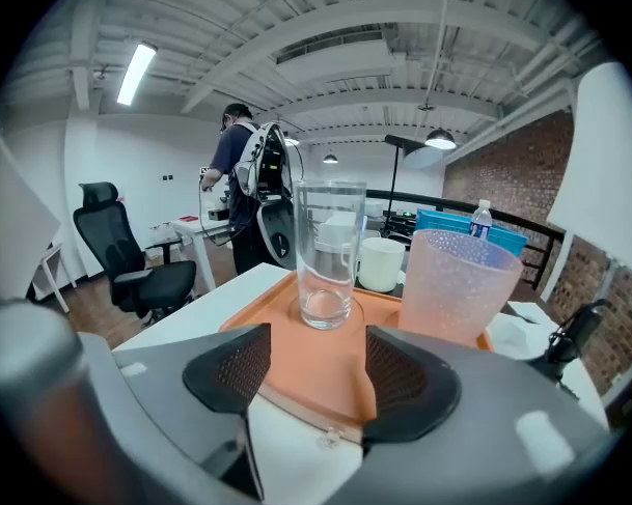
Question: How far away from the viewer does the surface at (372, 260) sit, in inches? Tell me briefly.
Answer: Roughly 11.6 in.

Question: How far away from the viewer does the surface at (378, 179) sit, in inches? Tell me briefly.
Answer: Roughly 177.1 in.

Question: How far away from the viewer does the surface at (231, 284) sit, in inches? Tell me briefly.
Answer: Roughly 12.4 in.

